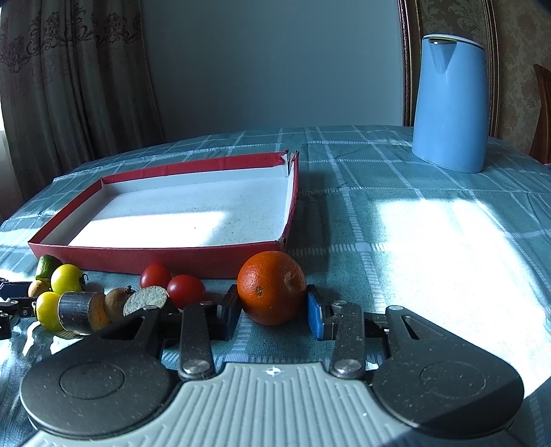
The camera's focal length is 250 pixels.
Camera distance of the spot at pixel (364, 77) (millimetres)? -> About 846 mm from the camera.
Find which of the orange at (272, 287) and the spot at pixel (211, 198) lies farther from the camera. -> The spot at pixel (211, 198) is further.
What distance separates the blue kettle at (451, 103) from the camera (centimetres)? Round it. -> 29 cm or so.
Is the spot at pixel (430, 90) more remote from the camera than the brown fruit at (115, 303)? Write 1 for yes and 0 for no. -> 1
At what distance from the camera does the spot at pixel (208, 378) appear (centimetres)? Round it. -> It's roughly 5 cm from the lens.
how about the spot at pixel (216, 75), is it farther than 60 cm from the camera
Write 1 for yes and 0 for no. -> 1
